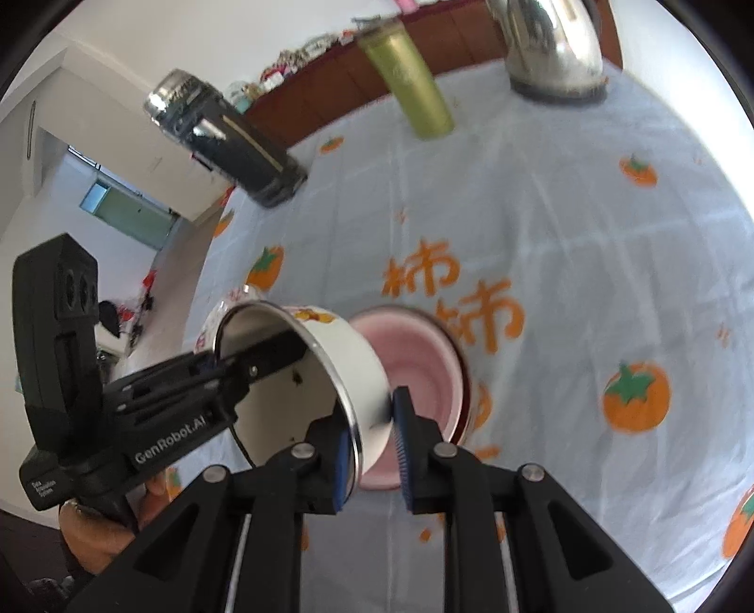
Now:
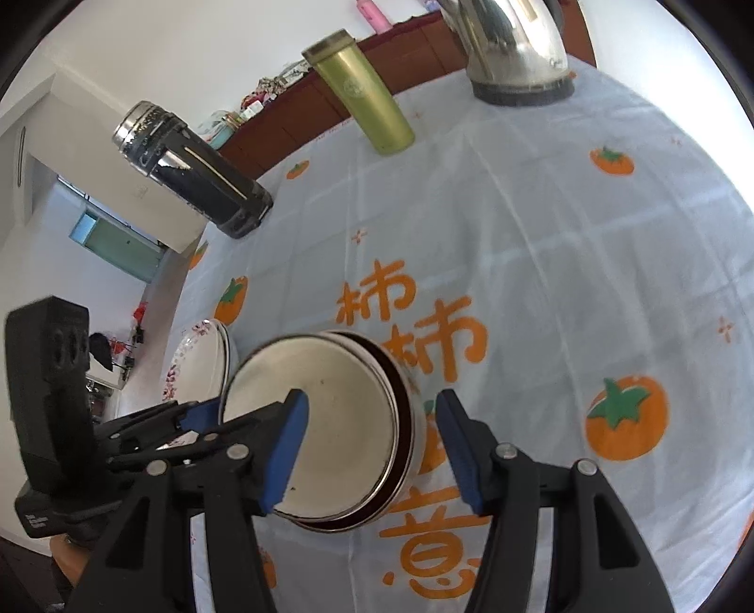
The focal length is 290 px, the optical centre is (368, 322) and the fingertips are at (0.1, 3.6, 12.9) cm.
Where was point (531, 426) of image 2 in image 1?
[557, 398]
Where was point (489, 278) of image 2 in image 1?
[526, 266]
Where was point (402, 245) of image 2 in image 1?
[446, 228]
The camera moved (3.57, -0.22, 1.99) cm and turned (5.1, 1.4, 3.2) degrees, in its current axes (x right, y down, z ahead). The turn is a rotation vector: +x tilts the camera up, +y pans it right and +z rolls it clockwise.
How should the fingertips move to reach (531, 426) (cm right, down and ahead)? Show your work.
In image 1: (557, 398)
Lens distortion: too large to triangulate
Depth by eye ≈ 15.0 cm
Right of the camera ≈ 10.1 cm
Down from the camera ≈ 6.4 cm
From the fingertips = (right, down, depth) − fingertips = (10.1, 6.4, 15.0) − (0.1, 3.6, 12.9) = (10.0, 2.8, 2.1) cm
Between the fingers? no
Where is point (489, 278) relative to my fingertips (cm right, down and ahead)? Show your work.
In image 1: (526, 266)
Lens distortion: too large to triangulate
Depth by eye ≈ 20.4 cm
Right of the camera ≈ 9.2 cm
Down from the camera ≈ -3.4 cm
From the fingertips = (right, down, depth) − fingertips = (9.2, -3.4, 20.4) − (0.1, 3.6, 12.9) = (9.1, -7.0, 7.5) cm
Between the fingers? no
